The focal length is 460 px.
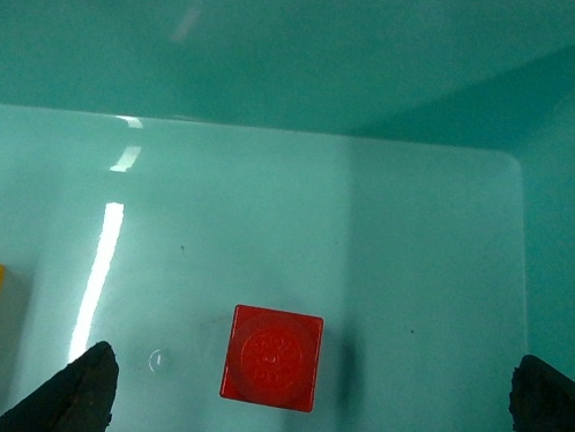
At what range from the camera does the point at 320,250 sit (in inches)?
7.83

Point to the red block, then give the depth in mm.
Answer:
(271, 357), 138 mm

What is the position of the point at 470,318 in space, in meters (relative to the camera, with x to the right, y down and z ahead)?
(0.076, 0.043, 0.195)

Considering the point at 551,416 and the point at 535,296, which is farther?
the point at 535,296

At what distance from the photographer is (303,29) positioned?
146 mm

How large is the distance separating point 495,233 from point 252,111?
0.117 meters

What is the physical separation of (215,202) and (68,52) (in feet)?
0.266

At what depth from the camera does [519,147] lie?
0.203 meters

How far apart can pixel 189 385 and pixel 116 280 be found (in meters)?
0.054

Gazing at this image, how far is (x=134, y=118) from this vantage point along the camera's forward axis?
0.693 feet

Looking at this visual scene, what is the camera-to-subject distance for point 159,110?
0.203m

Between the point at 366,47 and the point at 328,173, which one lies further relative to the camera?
the point at 328,173

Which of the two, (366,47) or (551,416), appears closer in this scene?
(551,416)

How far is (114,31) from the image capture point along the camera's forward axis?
153 mm

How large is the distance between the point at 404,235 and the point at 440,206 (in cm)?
2.1

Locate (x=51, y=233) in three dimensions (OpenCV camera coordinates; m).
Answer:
(-0.104, 0.008, 0.198)

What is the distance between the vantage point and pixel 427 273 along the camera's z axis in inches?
7.81

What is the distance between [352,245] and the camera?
200mm
